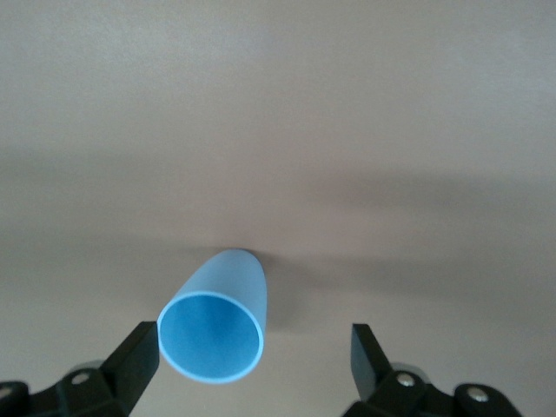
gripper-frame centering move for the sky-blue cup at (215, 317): 1.8in to the left; 2.2in down
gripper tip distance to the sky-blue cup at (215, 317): 6.1in
